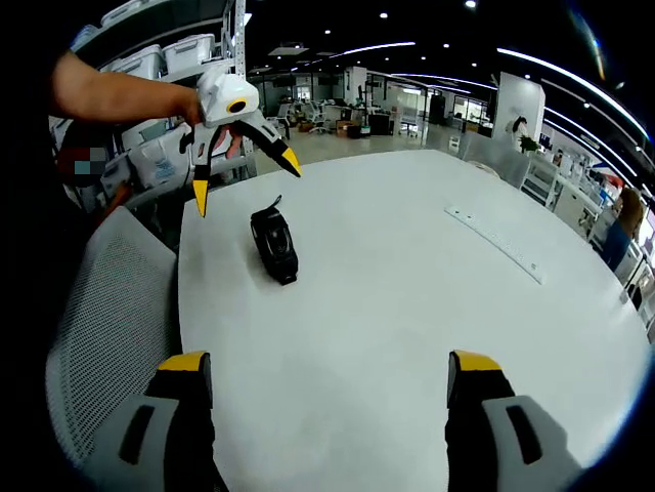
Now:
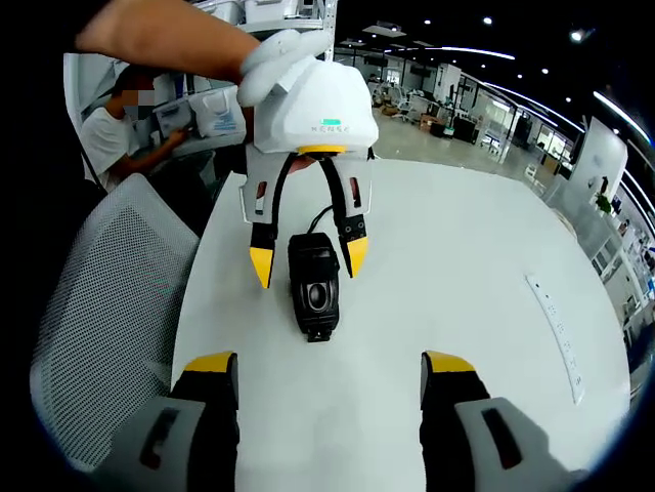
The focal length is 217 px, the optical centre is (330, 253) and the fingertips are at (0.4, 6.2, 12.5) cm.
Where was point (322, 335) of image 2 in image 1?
[291, 276]
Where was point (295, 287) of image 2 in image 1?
[261, 244]
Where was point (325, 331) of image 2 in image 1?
[292, 273]
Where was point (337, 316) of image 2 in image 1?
[296, 259]
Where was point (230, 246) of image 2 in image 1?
[204, 248]
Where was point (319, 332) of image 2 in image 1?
[287, 274]
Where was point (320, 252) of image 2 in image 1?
[273, 214]
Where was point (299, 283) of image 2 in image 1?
[264, 237]
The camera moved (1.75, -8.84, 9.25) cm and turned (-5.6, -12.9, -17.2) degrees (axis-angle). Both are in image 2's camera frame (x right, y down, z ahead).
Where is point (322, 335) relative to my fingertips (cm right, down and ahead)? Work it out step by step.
In image 1: (291, 276)
Lens distortion: small
Without the rotation = (291, 276) rotated by (5.6, 12.9, 17.2) degrees = (338, 250)
Parallax in y = 250 - 335 = -85 px
Pixels from centre = 250 - 253 = -3 px
Depth = (focal length · move down - pixels from centre · move ahead) / parallax = (217 · (-8.84) - (-3) · 9.25) / (-85) = (-1918.28 - (-27.75)) / (-85) = -1890.53 / (-85) = 22.2 cm
Right of the camera ≈ -0.9 cm
Down from the camera ≈ 8.8 cm
Offset = (right, down, depth) - fingertips = (-0.9, 8.8, 22.2) - (0.4, 6.2, 12.5) = (-1.3, 2.6, 9.7) cm
Is that point where the fingertips would close? no
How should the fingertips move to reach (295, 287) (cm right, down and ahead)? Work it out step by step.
In image 1: (261, 244)
Lens distortion: small
Without the rotation = (261, 244) rotated by (5.6, 12.9, 17.2) degrees = (319, 211)
Parallax in y = 211 - 287 = -76 px
Pixels from centre = 211 - 253 = -42 px
Depth = (focal length · move down - pixels from centre · move ahead) / parallax = (217 · (-8.84) - (-42) · 9.25) / (-76) = (-1918.28 - (-388.5)) / (-76) = -1529.78 / (-76) = 20.1 cm
Right of the camera = (x - centre x) · depth / focal length = (295 - 330) · 20.1 / 217 = -3.2 cm
Down from the camera = (y - centre y) · depth / focal length = (287 - 253) · 20.1 / 217 = 3.1 cm
Offset = (right, down, depth) - fingertips = (-3.2, 3.1, 20.1) - (0.4, 6.2, 12.5) = (-3.6, -3.1, 7.6) cm
Is that point where the fingertips would close? no
